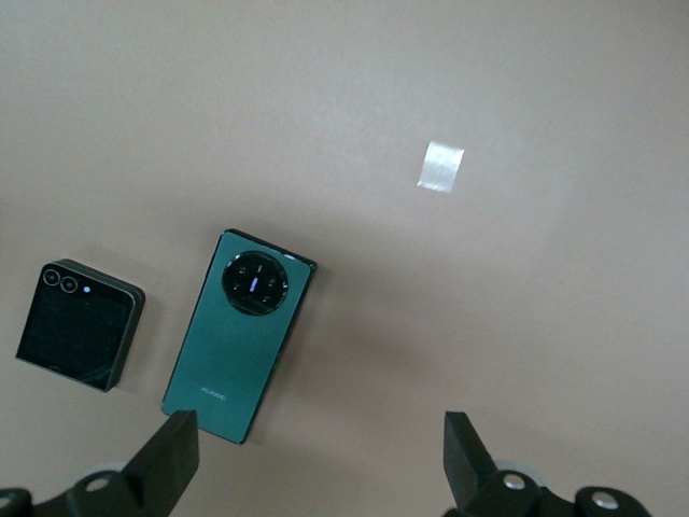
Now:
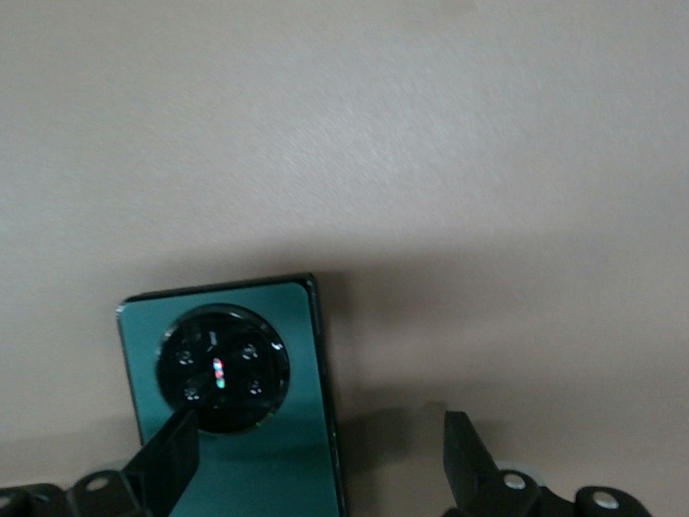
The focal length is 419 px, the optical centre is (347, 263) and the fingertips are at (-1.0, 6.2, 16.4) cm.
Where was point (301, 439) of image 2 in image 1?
[270, 333]
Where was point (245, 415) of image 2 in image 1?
[254, 308]
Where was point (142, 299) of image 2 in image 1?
[236, 234]
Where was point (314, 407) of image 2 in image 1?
[284, 324]
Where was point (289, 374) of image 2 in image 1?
[283, 301]
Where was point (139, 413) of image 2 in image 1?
[206, 282]
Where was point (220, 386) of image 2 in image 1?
[250, 290]
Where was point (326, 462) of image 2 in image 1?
[273, 355]
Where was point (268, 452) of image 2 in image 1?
[254, 329]
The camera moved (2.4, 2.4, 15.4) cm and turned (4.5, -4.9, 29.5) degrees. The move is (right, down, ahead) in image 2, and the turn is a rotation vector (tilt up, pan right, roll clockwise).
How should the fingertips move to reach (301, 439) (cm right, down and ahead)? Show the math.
In image 1: (270, 333)
Lens distortion: small
With the camera's turn undone = (270, 333) rotated by (-4.5, 4.9, -29.5) degrees = (357, 386)
Parallax in x = 357 - 301 = 56 px
Pixels from centre = 357 - 347 = 10 px
Depth = (focal length * move right - pixels from centre * move ahead) / parallax = (419 * 2.4 - 10 * 15.4) / 56 = (1005.6 - 154) / 56 = 851.6 / 56 = 15.2 cm
Right of the camera = (x - centre x) * depth / focal length = (301 - 347) * 15.2 / 419 = -1.7 cm
Down from the camera = (y - centre y) * depth / focal length = (439 - 263) * 15.2 / 419 = 6.4 cm
Offset = (right, down, depth) - fingertips = (-1.7, 6.4, 15.2) - (-1.0, 6.2, 16.4) = (-0.7, 0.2, -1.2) cm
Between the fingers? yes
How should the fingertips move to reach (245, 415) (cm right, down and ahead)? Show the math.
In image 1: (254, 308)
Lens distortion: small
With the camera's turn undone = (254, 308) rotated by (-4.5, 4.9, -29.5) degrees = (331, 371)
Parallax in x = 331 - 245 = 86 px
Pixels from centre = 331 - 347 = -16 px
Depth = (focal length * move right - pixels from centre * move ahead) / parallax = (419 * 2.4 - (-16) * 15.4) / 86 = (1005.6 - (-246.4)) / 86 = 1252 / 86 = 14.6 cm
Right of the camera = (x - centre x) * depth / focal length = (245 - 347) * 14.6 / 419 = -3.6 cm
Down from the camera = (y - centre y) * depth / focal length = (415 - 263) * 14.6 / 419 = 5.3 cm
Offset = (right, down, depth) - fingertips = (-3.6, 5.3, 14.6) - (-1.0, 6.2, 16.4) = (-2.6, -0.9, -1.8) cm
Between the fingers? maybe
